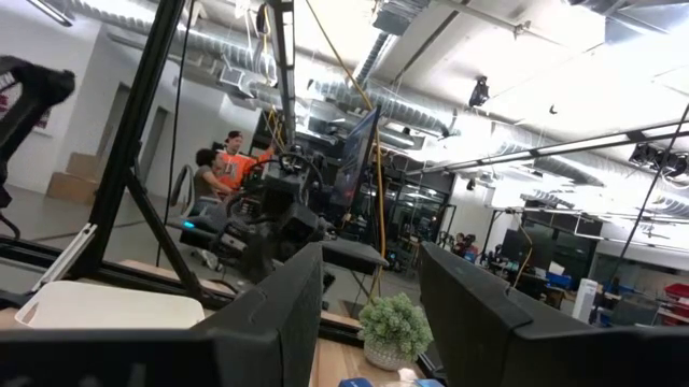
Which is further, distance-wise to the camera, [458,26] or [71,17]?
[71,17]

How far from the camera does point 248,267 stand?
462mm

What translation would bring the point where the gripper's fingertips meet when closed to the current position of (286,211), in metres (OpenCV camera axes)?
(-0.095, 0.004, 0.423)

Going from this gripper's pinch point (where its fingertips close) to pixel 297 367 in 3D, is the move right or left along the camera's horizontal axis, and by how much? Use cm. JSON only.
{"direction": "left", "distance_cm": 2.0}

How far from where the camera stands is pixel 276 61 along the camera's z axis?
353.9cm

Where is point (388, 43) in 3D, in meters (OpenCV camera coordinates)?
(0.492, -1.644, 3.734)

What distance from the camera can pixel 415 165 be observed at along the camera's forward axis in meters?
6.089

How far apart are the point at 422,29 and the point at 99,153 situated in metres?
4.800

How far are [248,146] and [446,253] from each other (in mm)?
5702

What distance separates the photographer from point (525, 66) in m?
3.686

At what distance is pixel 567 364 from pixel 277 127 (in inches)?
227.30

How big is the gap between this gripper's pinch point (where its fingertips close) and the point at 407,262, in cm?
602.7

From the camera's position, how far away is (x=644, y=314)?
4.940 metres

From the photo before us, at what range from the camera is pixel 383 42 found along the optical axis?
12.279 ft

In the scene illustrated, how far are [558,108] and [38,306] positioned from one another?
5028 millimetres

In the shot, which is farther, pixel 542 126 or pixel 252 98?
pixel 252 98

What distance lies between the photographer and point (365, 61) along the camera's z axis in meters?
4.237

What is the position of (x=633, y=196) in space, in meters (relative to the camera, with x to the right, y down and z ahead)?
(4.627, -0.003, 5.480)

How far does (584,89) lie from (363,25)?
8.153 ft

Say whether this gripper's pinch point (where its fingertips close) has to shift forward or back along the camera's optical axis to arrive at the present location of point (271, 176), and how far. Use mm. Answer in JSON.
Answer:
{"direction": "forward", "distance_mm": 426}

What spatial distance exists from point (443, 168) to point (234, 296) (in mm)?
5677

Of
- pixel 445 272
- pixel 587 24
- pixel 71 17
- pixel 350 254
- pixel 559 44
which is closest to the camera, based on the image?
pixel 445 272

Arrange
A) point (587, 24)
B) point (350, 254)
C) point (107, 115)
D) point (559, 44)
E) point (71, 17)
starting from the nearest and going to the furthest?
point (350, 254) < point (587, 24) < point (559, 44) < point (71, 17) < point (107, 115)

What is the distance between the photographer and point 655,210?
17.749 ft

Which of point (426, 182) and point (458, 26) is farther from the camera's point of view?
point (426, 182)

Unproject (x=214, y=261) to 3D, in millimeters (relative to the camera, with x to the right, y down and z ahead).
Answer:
(-171, 88, 468)

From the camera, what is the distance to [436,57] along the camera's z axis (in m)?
4.086
